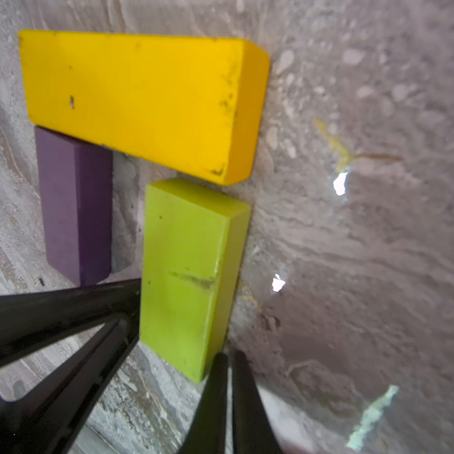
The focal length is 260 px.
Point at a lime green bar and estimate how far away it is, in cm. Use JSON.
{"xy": [195, 223], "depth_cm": 7.2}
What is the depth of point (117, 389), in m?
0.15
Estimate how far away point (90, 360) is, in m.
0.10
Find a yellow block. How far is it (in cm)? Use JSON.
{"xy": [162, 98], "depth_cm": 6.5}
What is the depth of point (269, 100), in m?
0.07
